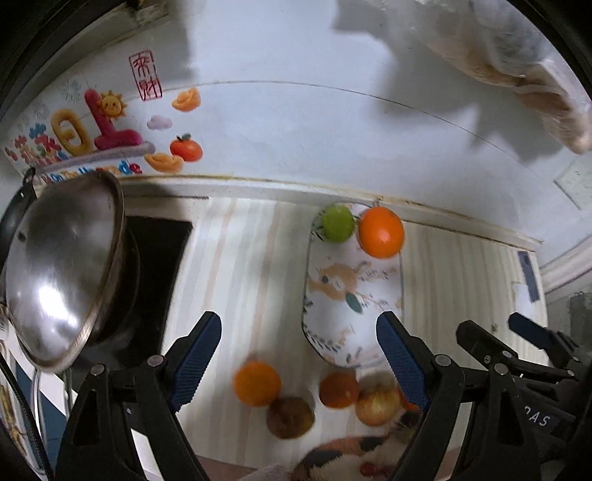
The distance from the camera to the spot at pixel (387, 431) is 25.4 cm.
Looking through the camera, the spot at pixel (133, 302) is about 26.2 cm away.
Of the spot at pixel (234, 93) and the spot at pixel (299, 117), the more distant from the viewpoint is the spot at pixel (299, 117).
Looking through the camera, the spot at pixel (363, 187) is about 37.2 cm away.
From where the picture was taken, the spot at pixel (200, 425) is about 24.1 cm away.
